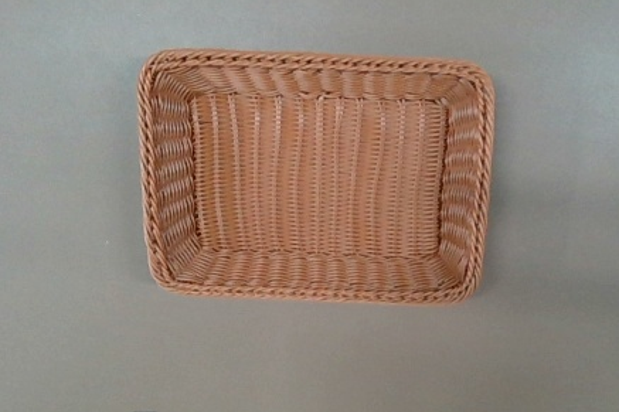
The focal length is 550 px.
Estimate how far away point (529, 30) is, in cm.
57.4
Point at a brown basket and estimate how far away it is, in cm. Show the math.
Position in the image: (309, 174)
Endpoints: (141, 169), (489, 183)
Span in the image = √((489 - 141)² + (183 - 169)²) = 348 px
True span ≈ 34.6 cm
Distance = focal length × true span / span in the image = 550 × 34.6 / 348 = 54.7 cm
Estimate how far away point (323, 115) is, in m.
0.589
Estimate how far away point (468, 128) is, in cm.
55.6
